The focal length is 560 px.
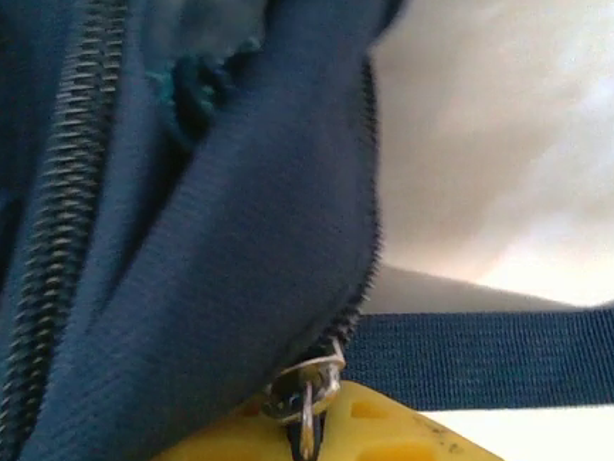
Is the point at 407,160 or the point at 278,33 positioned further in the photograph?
the point at 407,160

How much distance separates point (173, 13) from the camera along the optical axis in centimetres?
8.1

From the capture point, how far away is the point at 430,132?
0.154m

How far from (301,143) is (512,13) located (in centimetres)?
10.0

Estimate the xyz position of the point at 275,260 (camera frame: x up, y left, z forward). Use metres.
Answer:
(-0.004, 0.004, 0.078)

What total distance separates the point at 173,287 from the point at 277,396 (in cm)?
2.6

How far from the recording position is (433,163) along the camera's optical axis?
15.4cm

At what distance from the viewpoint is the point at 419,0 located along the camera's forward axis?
15.4 centimetres

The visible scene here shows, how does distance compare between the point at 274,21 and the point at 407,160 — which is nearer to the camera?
the point at 274,21

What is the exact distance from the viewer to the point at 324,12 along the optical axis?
8.7 cm

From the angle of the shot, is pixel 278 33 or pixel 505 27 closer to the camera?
pixel 278 33

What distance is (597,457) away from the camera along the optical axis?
0.483 feet

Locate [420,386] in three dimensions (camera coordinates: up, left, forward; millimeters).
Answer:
(-42, -30, 152)

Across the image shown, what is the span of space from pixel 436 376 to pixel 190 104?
105 millimetres

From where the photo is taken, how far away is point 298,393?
0.271 feet

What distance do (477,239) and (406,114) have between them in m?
0.040

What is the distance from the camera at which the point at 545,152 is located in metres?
0.148

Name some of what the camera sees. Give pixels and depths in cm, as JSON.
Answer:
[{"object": "navy strap", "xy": [559, 353], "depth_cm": 14.7}]
